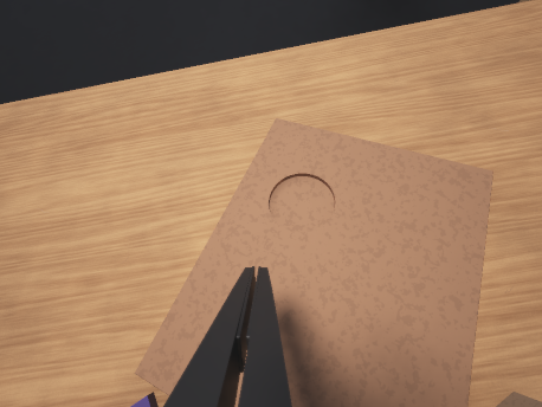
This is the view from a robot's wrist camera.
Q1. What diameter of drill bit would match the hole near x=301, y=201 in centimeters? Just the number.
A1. 4.2

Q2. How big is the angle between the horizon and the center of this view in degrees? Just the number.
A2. 62

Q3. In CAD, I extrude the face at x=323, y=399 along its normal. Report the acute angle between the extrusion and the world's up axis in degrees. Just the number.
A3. 0

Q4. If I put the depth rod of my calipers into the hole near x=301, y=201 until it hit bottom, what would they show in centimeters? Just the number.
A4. 0.3

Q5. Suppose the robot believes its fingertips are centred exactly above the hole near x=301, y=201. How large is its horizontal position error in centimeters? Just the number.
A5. 5.7

